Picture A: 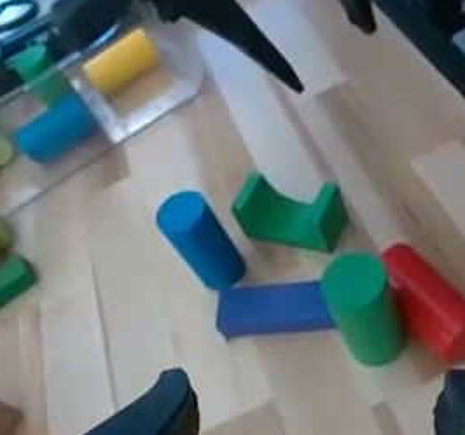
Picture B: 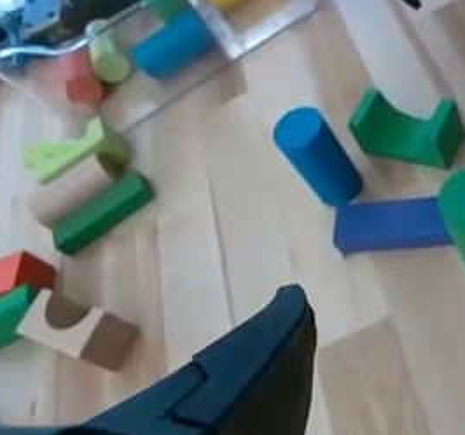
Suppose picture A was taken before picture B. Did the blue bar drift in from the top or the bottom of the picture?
the bottom
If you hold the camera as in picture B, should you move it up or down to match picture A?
up
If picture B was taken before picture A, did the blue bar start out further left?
no
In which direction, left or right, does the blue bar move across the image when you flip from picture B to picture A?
left
